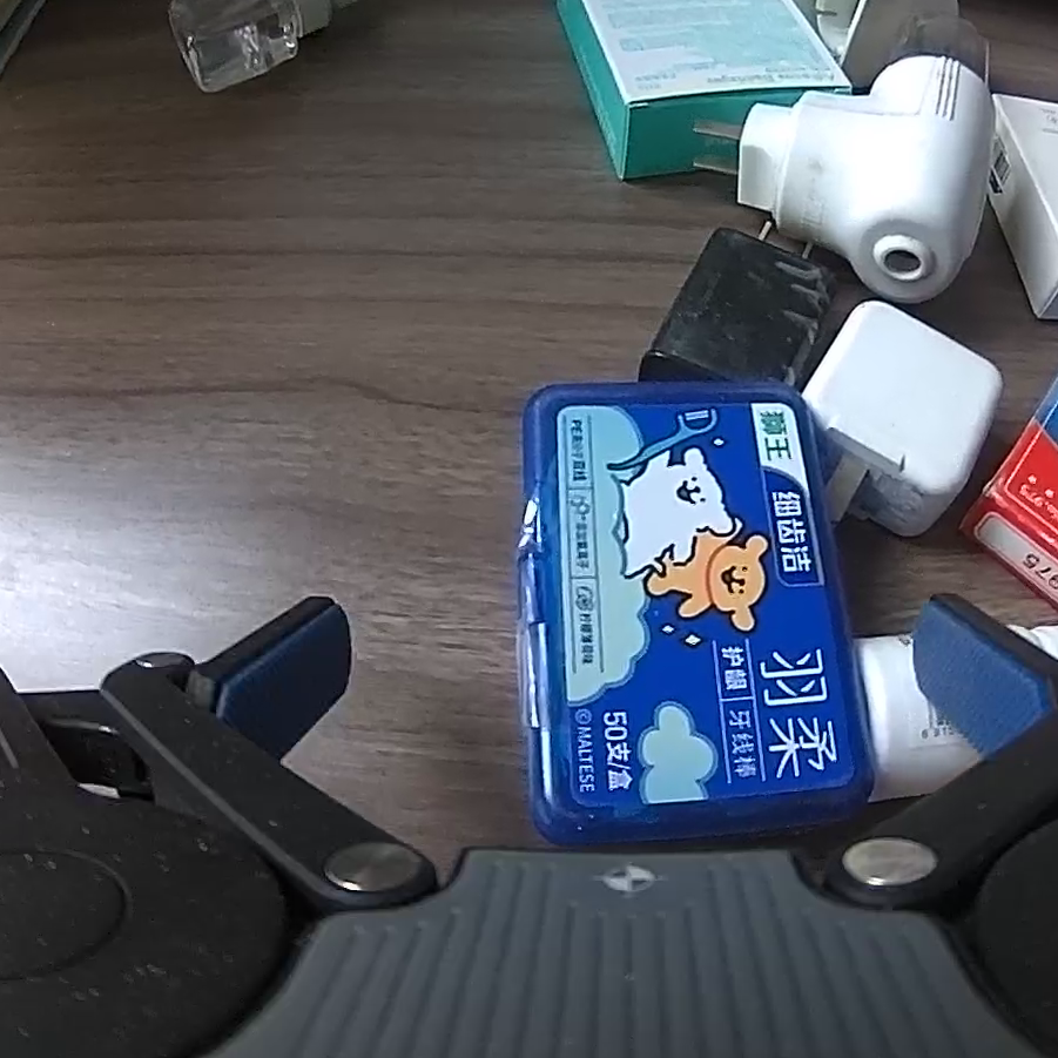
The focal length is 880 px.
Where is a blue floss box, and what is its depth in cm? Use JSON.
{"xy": [693, 614], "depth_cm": 15.1}
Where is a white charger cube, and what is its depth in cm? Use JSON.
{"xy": [898, 415], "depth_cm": 18.3}
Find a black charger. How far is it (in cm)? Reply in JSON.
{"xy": [740, 309], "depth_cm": 20.2}
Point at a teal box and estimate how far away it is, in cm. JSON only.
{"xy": [693, 33], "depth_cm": 24.8}
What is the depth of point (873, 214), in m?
0.205
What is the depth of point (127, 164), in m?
0.246
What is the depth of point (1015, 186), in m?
0.247
